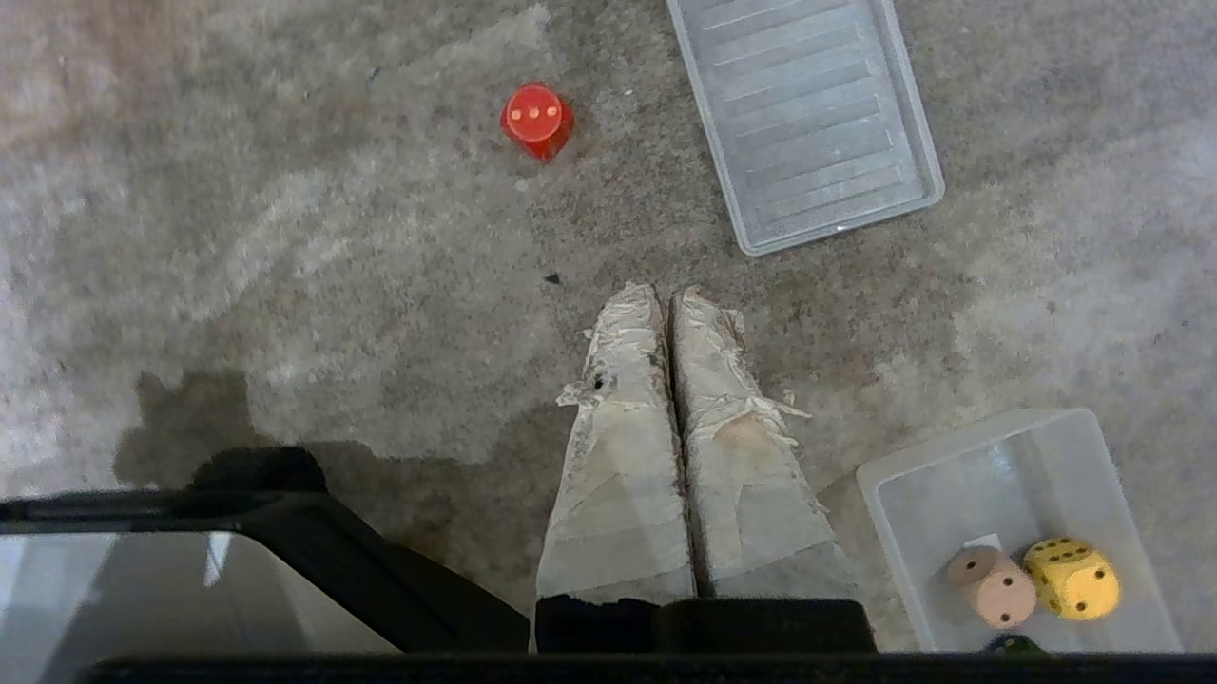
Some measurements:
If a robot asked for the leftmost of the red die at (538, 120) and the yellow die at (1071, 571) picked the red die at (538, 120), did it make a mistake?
no
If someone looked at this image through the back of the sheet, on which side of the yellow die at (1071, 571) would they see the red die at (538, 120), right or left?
right
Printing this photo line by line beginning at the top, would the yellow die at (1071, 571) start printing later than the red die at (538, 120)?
yes
